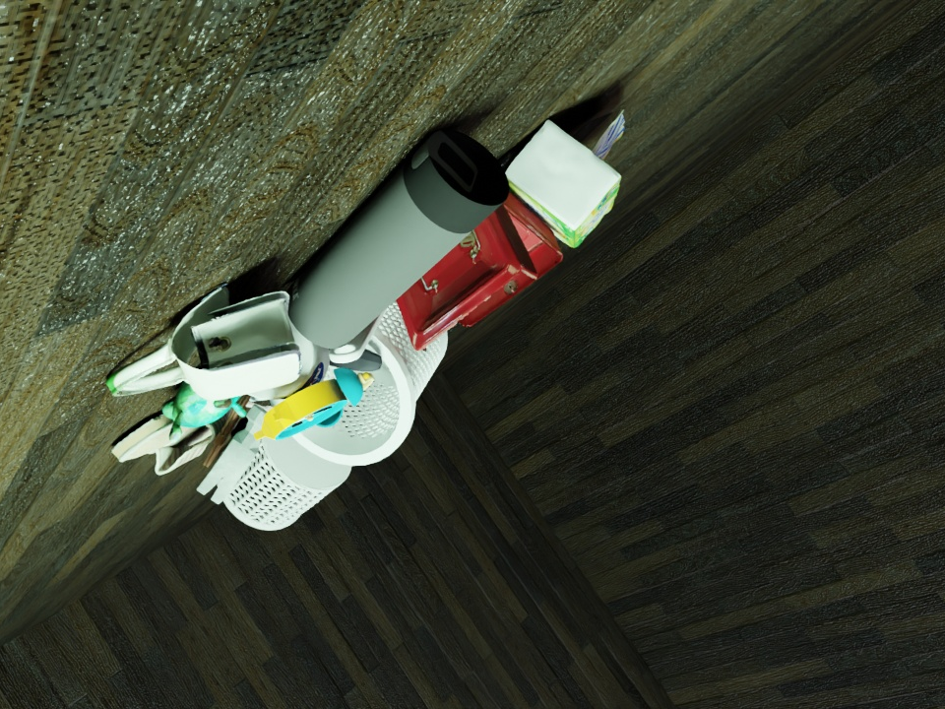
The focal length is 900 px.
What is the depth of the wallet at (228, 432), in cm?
116.5
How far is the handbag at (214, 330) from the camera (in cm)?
82.0
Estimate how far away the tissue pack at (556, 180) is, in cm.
103.5
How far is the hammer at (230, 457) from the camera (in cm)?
123.5
